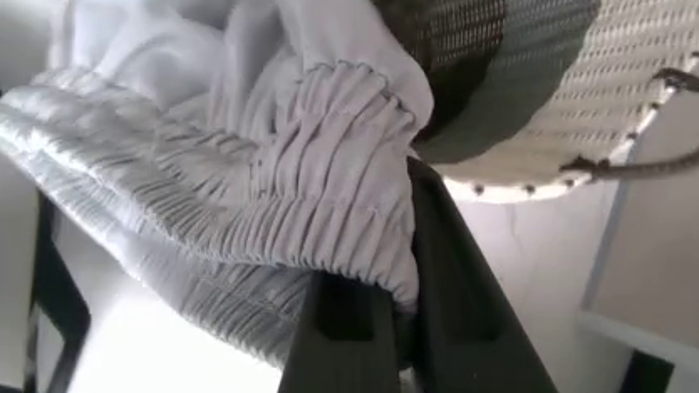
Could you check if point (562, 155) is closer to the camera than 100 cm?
yes
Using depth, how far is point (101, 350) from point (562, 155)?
65.2 cm
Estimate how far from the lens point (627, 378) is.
121.5 cm
